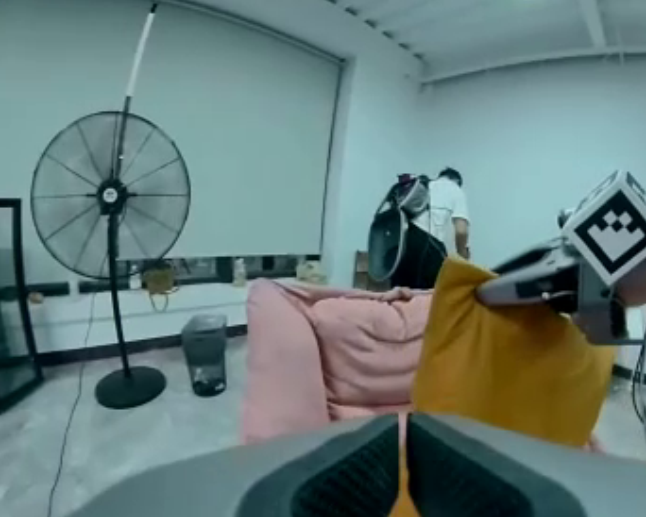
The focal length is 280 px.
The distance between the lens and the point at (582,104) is 1.566 m.
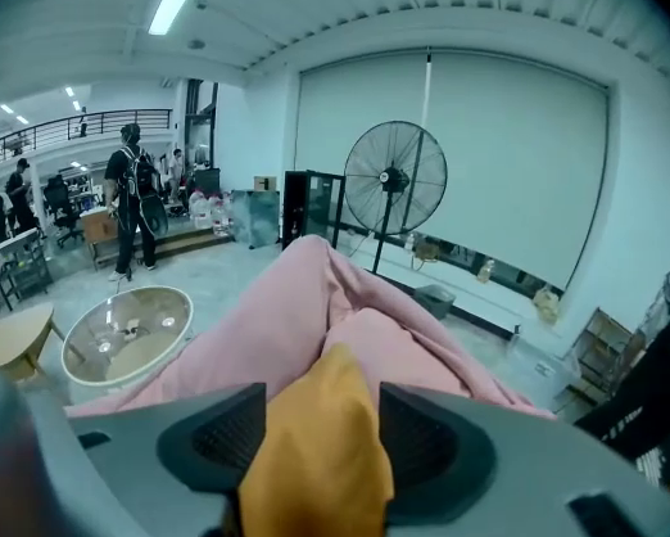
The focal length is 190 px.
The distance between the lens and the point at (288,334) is 0.213 m.
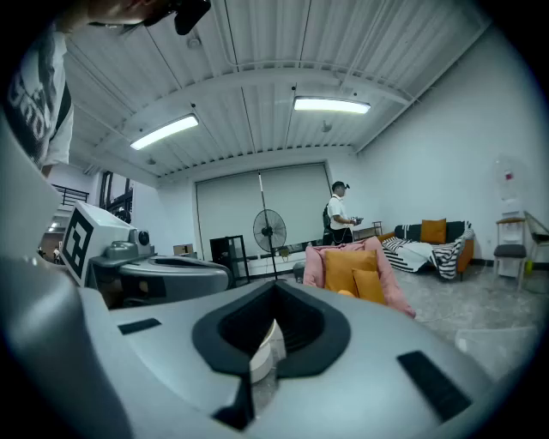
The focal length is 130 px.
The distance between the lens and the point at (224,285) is 0.109 m.
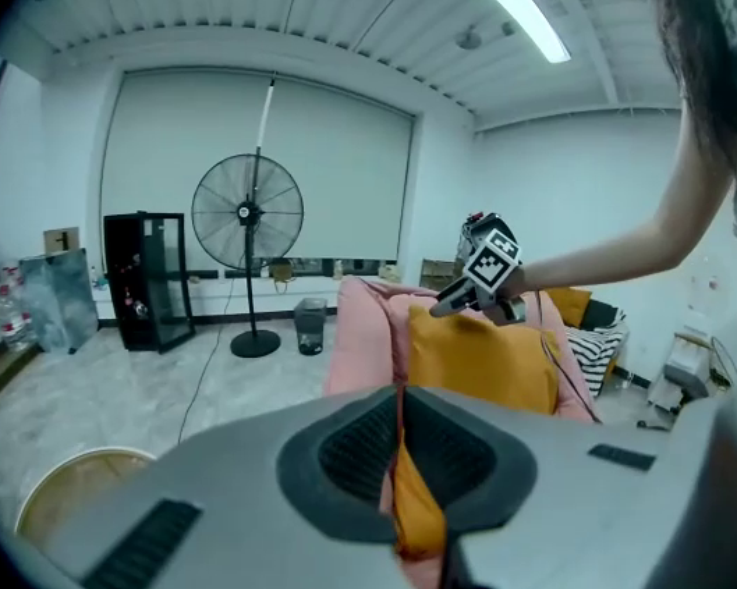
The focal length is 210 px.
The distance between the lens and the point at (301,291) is 2.138 m.
